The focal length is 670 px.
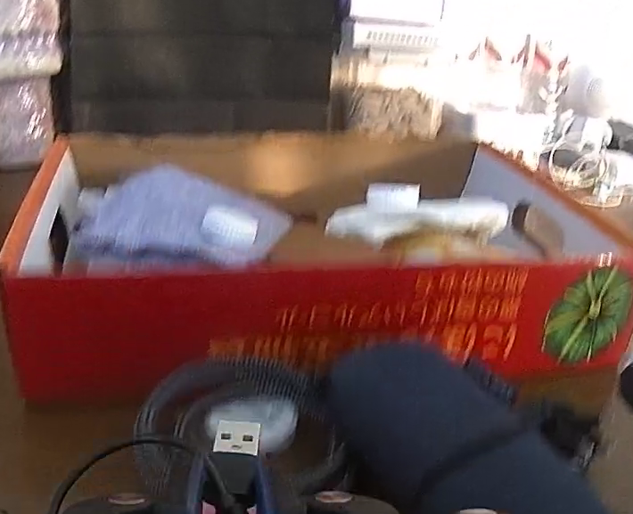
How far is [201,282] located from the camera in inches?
10.60

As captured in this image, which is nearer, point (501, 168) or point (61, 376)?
point (61, 376)

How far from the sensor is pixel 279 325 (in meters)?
0.287

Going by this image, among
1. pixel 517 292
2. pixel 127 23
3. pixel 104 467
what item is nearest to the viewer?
pixel 104 467

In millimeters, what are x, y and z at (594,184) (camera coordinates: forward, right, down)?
(673, 301, -81)

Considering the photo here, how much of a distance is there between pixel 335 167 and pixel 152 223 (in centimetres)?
19.6

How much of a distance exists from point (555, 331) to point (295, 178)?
240 mm

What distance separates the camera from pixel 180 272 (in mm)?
266

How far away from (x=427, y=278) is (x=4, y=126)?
19.28 inches

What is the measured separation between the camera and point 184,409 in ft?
0.887

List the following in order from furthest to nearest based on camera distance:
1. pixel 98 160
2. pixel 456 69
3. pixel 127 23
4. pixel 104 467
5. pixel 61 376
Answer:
pixel 456 69 → pixel 127 23 → pixel 98 160 → pixel 61 376 → pixel 104 467

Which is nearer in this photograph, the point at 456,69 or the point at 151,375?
the point at 151,375

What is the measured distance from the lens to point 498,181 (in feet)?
1.608

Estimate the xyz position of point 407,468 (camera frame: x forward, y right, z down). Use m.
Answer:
(0.221, 0.033, 0.072)

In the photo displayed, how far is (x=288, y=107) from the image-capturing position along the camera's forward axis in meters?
0.646

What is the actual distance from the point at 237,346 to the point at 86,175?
0.776ft

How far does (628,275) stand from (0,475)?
12.44 inches

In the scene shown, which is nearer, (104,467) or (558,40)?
(104,467)

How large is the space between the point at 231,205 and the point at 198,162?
7.6 centimetres

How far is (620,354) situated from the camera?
34.9 cm

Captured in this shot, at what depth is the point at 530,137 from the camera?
0.696 metres

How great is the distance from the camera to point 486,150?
1.668 feet

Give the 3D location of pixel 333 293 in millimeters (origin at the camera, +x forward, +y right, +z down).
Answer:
(286, 8, 16)
